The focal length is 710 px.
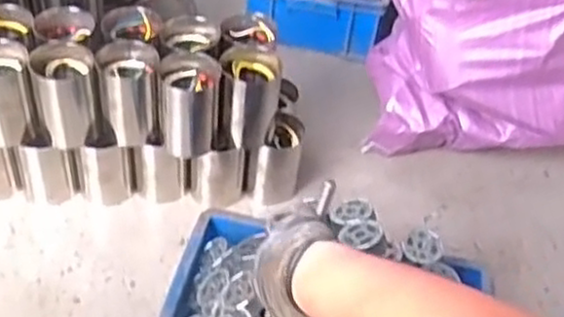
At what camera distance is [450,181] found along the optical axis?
124.4 cm

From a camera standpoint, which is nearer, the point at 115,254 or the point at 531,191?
the point at 115,254

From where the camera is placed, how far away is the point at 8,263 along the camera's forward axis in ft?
3.407

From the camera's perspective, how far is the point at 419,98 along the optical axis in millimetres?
1239

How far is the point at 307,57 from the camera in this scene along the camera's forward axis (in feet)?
4.765

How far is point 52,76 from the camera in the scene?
1019 mm

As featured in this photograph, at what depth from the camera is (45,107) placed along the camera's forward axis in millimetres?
1008

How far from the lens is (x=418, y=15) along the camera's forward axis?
115.2 centimetres

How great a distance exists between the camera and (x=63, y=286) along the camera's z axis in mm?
1018

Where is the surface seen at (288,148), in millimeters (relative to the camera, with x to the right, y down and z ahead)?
(10, -16, 1125)

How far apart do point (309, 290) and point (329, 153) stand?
71.5 cm

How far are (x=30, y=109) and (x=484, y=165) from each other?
2.530ft

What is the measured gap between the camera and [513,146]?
4.102ft

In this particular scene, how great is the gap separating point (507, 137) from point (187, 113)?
56.1 cm

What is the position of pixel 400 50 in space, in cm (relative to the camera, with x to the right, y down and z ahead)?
(21.0, -19.2, 127.5)

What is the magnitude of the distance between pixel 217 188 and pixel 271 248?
0.493 m

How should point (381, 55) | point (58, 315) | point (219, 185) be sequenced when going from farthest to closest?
point (381, 55) → point (219, 185) → point (58, 315)

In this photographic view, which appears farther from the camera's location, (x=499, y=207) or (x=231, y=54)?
(x=499, y=207)

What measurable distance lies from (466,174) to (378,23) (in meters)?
0.366

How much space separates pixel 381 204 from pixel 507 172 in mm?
241

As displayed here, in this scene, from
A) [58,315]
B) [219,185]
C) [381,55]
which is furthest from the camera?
[381,55]

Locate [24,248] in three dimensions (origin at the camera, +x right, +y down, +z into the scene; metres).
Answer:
(-0.391, 0.137, 1.060)
